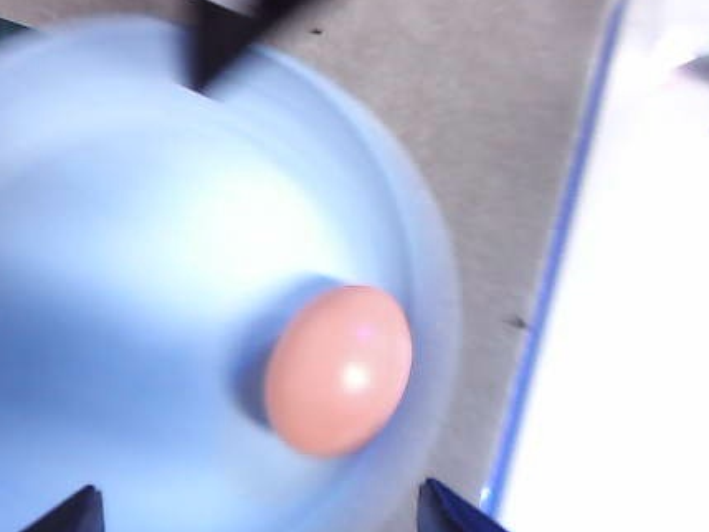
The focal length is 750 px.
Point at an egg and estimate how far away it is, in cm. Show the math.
Pixel: (341, 359)
Edges: (272, 348), (404, 391)
Span in pixels = sqrt((404 - 272)^2 + (391 - 348)^2) = 139 px
Physical span ≈ 4.5 cm
Depth = focal length * physical span / span in pixels = 750 * 4.5 / 139 = 24.3 cm
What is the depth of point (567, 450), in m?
0.316
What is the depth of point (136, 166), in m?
0.254
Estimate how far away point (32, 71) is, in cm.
24.1
